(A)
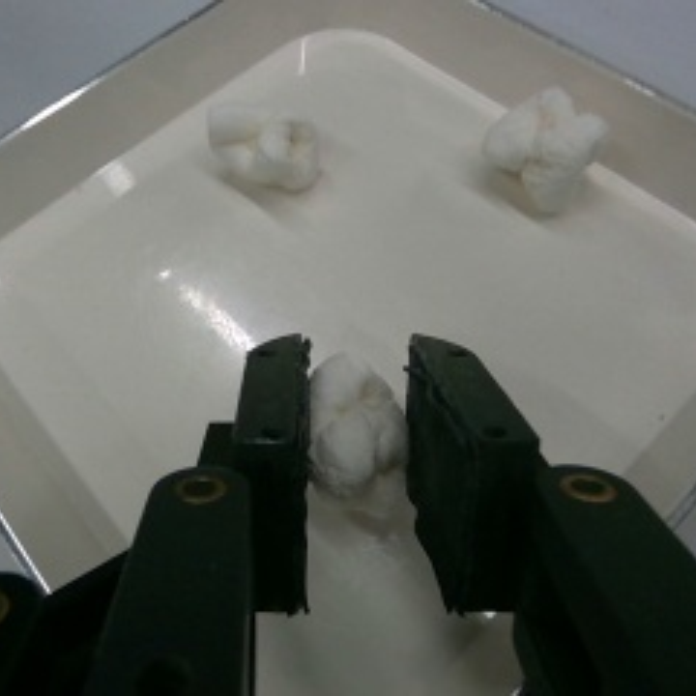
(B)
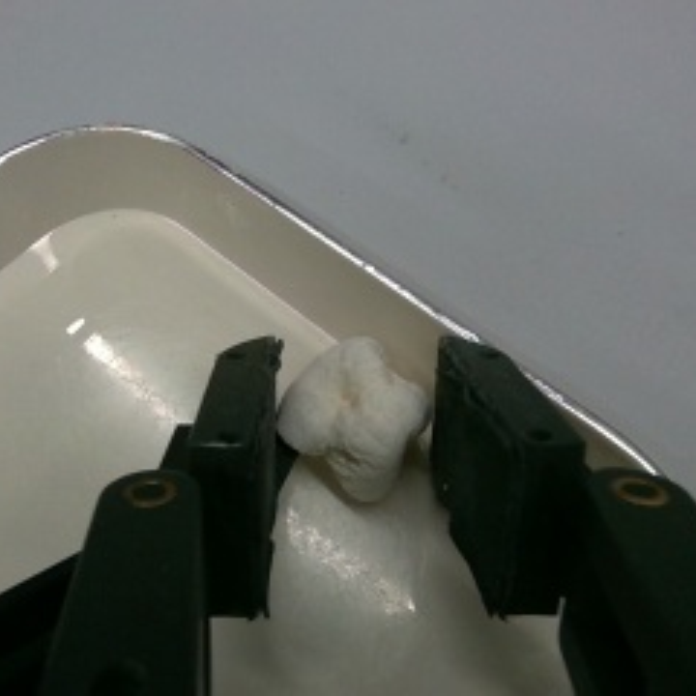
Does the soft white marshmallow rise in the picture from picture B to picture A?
Yes
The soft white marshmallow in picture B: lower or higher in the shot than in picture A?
Lower
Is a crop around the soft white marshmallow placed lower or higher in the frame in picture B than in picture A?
Lower
